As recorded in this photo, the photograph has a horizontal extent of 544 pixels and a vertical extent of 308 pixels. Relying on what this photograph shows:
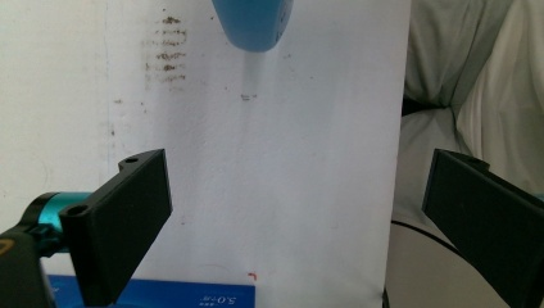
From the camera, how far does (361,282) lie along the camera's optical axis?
0.997 feet

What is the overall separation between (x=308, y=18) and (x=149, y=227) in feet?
0.848

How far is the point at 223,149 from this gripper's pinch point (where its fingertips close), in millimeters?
181

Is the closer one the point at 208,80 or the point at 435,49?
the point at 208,80

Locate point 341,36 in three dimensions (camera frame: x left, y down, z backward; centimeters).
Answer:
(-7.0, -11.9, -28.0)

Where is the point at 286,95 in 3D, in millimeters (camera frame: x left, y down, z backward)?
(-15, -59, -282)

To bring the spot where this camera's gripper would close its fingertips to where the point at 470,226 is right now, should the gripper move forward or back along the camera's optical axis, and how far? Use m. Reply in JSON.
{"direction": "back", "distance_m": 0.033}

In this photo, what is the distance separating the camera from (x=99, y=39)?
0.879 ft

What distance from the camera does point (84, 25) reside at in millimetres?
266

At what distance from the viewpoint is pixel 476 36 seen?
0.382 m

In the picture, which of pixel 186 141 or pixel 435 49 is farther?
pixel 435 49

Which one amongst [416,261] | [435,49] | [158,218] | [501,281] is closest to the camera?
[501,281]

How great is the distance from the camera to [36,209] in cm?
7.1

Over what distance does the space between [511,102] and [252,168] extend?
0.352 metres

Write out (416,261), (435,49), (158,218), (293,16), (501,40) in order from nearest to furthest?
(158,218)
(293,16)
(501,40)
(435,49)
(416,261)

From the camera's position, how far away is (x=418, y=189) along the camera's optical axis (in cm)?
42.0

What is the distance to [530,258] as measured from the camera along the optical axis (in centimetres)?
6.3

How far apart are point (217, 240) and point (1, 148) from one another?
0.231 metres

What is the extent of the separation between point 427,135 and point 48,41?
49.4 cm

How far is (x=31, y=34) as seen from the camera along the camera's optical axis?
26.4cm

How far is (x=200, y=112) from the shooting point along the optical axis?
27.9 cm

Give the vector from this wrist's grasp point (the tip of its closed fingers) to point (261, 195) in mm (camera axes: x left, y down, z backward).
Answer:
(21, 36, -177)

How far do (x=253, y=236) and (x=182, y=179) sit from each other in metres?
0.095

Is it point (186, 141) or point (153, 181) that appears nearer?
point (153, 181)

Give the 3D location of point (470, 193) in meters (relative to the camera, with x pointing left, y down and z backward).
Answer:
(-0.058, 0.011, -0.081)

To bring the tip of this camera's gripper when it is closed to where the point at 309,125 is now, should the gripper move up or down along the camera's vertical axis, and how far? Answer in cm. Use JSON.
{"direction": "up", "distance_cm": 3.7}

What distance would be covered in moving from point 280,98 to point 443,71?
0.292 meters
